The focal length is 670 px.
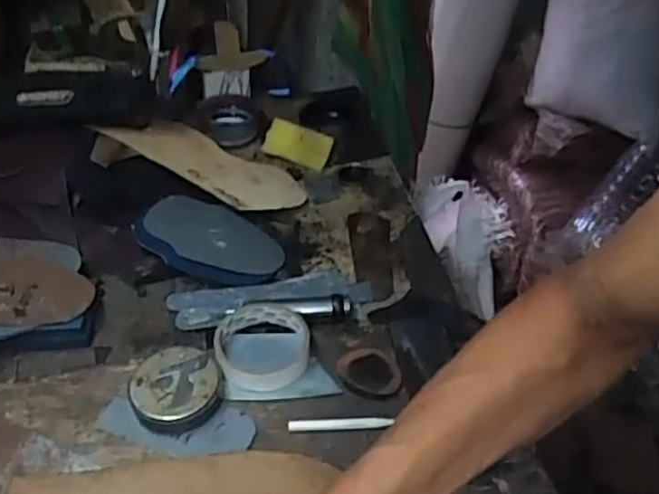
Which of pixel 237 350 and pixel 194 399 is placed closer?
pixel 194 399

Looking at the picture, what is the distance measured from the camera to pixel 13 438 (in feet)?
1.767

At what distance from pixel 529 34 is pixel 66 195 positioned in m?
1.571

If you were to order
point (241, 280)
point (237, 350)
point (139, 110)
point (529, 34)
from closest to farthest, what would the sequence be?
point (237, 350) → point (241, 280) → point (139, 110) → point (529, 34)

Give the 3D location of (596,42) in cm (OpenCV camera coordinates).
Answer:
(63.6, -48.7, 160.6)

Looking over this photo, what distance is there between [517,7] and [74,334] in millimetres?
1617

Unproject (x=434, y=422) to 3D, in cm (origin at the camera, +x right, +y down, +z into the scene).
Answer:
(6.2, 10.3, 39.5)

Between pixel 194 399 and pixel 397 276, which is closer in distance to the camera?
pixel 194 399

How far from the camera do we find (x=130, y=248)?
0.727 meters

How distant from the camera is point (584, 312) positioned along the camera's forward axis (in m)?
0.409

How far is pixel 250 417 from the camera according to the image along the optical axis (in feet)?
1.850

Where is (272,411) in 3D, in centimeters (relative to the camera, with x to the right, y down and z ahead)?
(-4.9, 14.1, 57.1)

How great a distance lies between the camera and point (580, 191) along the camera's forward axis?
1753 millimetres

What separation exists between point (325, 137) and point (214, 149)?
0.145m

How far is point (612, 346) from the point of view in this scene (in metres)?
0.421

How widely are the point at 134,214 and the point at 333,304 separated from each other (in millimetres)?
267

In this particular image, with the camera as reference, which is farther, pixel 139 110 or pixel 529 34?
pixel 529 34

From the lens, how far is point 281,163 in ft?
2.827

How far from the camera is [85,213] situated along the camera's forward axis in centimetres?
74.1

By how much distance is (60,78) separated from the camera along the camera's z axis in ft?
2.542

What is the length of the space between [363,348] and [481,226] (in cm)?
43.8

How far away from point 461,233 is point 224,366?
513 millimetres

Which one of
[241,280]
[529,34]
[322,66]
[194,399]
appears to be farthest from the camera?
[529,34]
